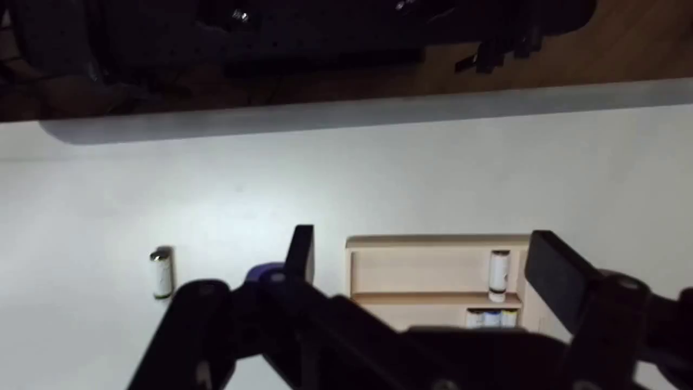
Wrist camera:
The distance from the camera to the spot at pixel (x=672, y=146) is 552mm.
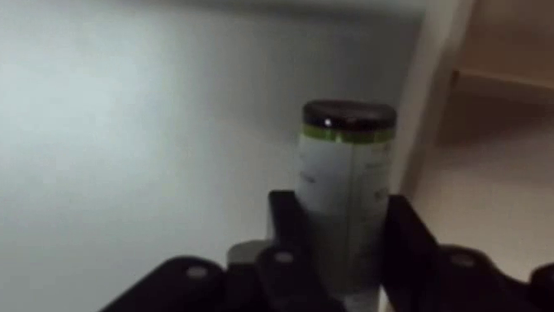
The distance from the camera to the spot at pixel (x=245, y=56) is 216mm.
